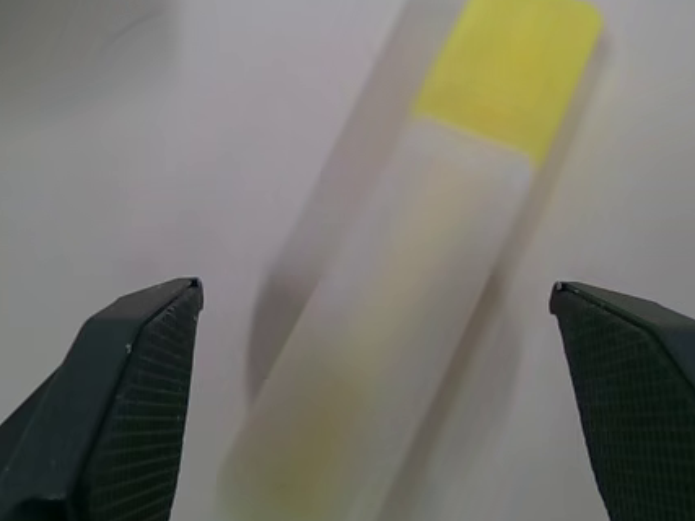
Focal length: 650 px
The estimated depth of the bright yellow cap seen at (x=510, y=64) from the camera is 11.7 centimetres.
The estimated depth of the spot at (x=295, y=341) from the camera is 10.7 centimetres.
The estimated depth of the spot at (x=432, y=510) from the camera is 10.9 centimetres.
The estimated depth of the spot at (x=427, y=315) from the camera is 10.6 centimetres.
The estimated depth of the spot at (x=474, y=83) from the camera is 11.6 centimetres.
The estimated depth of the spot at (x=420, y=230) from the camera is 10.8 centimetres.
